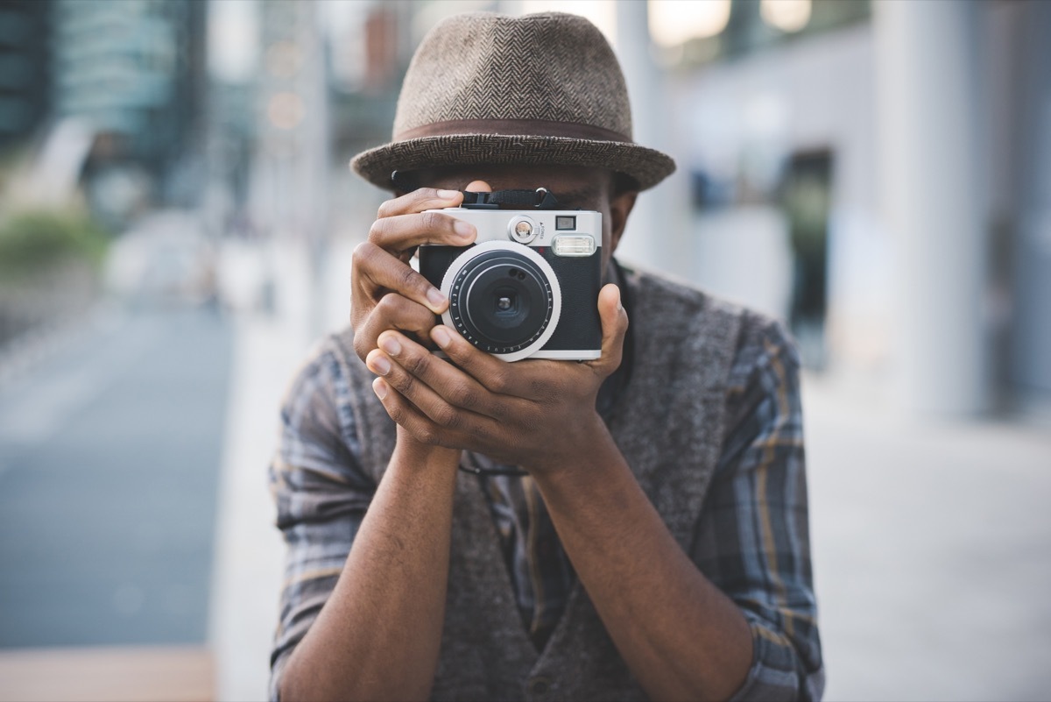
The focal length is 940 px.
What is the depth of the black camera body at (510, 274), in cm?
130.7
